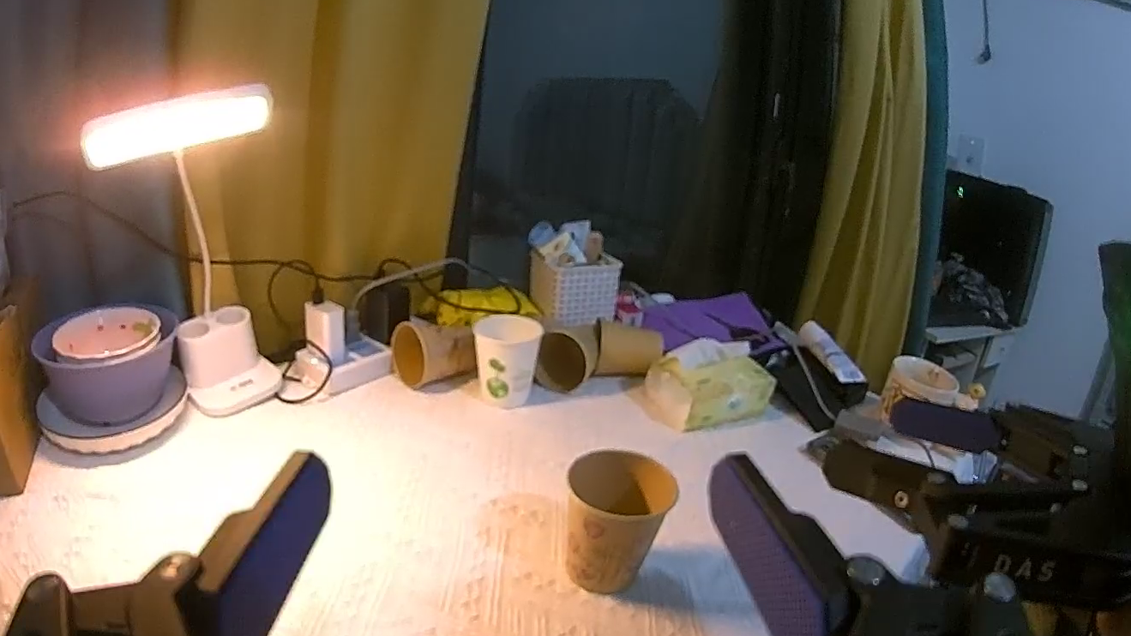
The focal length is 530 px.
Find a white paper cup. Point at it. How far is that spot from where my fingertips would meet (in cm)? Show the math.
Where the fingertips would meet: at (515, 458), depth ≈ 13.1 cm
White paper cup: at (508, 340), depth ≈ 55.9 cm
Ahead = object depth − fingertip depth = 55.9 − 13.1 = 42.8 cm
Right of the fingertips ≈ -0.8 cm
Down from the fingertips ≈ -1.4 cm
Straight-line distance = √(ahead² + right² + down²) = √(42.8² + (-0.8)² + (-1.4)²) = 42.8 cm
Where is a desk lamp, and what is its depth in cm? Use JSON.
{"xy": [226, 371], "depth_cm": 49.7}
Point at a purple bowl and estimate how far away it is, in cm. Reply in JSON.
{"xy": [102, 394], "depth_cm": 35.2}
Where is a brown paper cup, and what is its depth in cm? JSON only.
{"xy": [622, 495], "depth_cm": 35.5}
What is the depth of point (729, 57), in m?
1.084
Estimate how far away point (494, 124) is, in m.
0.742
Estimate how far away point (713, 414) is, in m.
0.518
